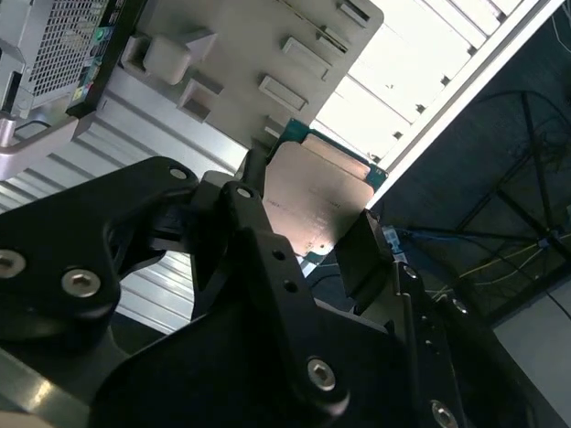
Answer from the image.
is the spot at (x=305, y=419) further away than 0.08 meters from cam
Return a boolean.
False

is the spot at (x=563, y=175) further away than 0.7 meters from cam
Return a boolean.
True

is the spot at (x=443, y=146) further away than 2.9 meters from cam
Return a boolean.
False

is the spot at (x=458, y=189) further away than 2 meters from cam
Return a boolean.
False

is the spot at (x=335, y=279) further away than 2.3 meters from cam
Return a boolean.
False

